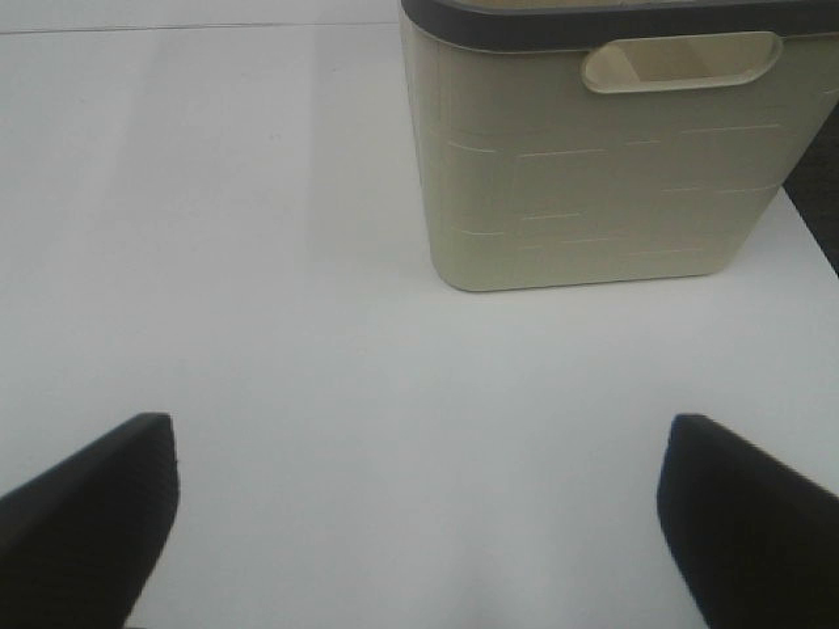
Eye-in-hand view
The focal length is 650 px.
how far should the hand go to the side and up or down to be in front of the beige bin @ x=604, y=143
[1] left by 4in / up by 1in
[2] left by 4in / down by 1in
[3] right by 4in / up by 1in
[4] right by 4in / down by 1in
[3] right by 4in / up by 1in
Is the beige bin @ x=604, y=143 beyond where the jaws end up after a 12in advance along their pointing direction?
[1] No
[2] Yes
[1] No
